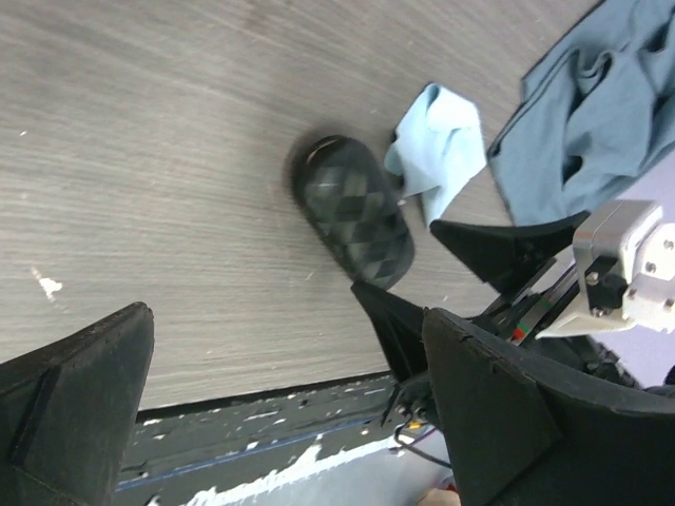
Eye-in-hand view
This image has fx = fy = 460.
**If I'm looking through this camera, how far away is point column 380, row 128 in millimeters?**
Looks like 348 mm.

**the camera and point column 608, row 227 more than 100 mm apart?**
Yes.

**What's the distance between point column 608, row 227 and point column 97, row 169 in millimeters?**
They're about 250 mm apart.

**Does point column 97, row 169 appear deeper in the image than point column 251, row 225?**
No.

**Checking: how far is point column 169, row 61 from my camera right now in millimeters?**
Point column 169, row 61 sits about 224 mm away.

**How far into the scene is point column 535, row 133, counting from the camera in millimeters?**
That's 493 mm.

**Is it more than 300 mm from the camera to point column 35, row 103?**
No.

